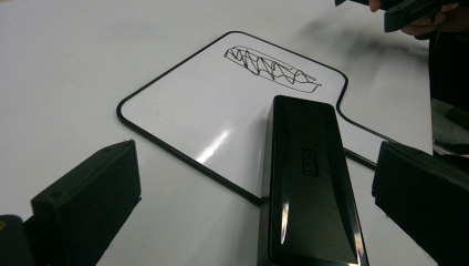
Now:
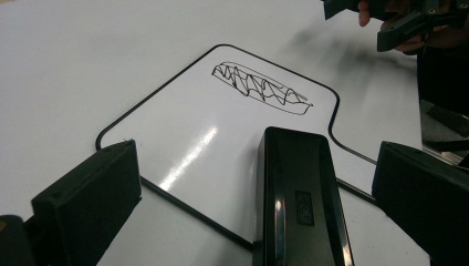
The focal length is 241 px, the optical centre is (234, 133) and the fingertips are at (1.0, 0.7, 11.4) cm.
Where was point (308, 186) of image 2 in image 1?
[313, 145]
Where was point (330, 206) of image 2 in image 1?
[334, 162]
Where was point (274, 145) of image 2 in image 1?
[282, 110]
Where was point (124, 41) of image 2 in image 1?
[142, 28]
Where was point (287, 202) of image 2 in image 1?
[294, 158]
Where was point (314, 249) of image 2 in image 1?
[319, 196]
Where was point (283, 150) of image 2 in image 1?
[291, 114]
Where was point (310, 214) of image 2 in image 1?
[315, 167]
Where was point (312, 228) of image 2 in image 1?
[317, 179]
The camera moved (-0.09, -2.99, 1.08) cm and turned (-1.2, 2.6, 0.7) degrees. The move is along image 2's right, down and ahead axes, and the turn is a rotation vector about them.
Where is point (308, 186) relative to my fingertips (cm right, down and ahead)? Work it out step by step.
Match in image 1: (313, 145)
Lens distortion: small
Corrected for the turn = (313, 145) rotated by (1.2, -2.6, -0.7) degrees = (301, 139)
Disparity in y = 139 - 186 = -47 px
Pixels from centre = 139 - 133 = 6 px
Depth = (focal length × move down - pixels from centre × move ahead) / disparity = (241 × (-2.99) - 6 × 1.08) / (-47) = (-720.59 - 6.48) / (-47) = -727.07 / (-47) = 15.5 cm
Right of the camera = (x - centre x) × depth / focal length = (308 - 234) × 15.5 / 241 = 4.8 cm
Down from the camera = (y - centre y) × depth / focal length = (186 - 133) × 15.5 / 241 = 3.4 cm
From the fingertips = (right, down, depth) - fingertips = (4.8, 3.4, 15.5) - (1.0, 0.7, 11.4) = (3.8, 2.7, 4.1) cm
Would closing now pinch that exact spot? no
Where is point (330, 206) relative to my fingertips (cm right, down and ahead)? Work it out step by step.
Match in image 1: (334, 162)
Lens distortion: small
Corrected for the turn = (334, 162) rotated by (1.2, -2.6, -0.7) degrees = (322, 155)
Disparity in y = 155 - 206 = -51 px
Pixels from centre = 155 - 133 = 22 px
Depth = (focal length × move down - pixels from centre × move ahead) / disparity = (241 × (-2.99) - 22 × 1.08) / (-51) = (-720.59 - 23.76) / (-51) = -744.35 / (-51) = 14.6 cm
Right of the camera = (x - centre x) × depth / focal length = (330 - 234) × 14.6 / 241 = 5.8 cm
Down from the camera = (y - centre y) × depth / focal length = (206 - 133) × 14.6 / 241 = 4.4 cm
From the fingertips = (right, down, depth) - fingertips = (5.8, 4.4, 14.6) - (1.0, 0.7, 11.4) = (4.8, 3.7, 3.2) cm
Would closing now pinch that exact spot? no
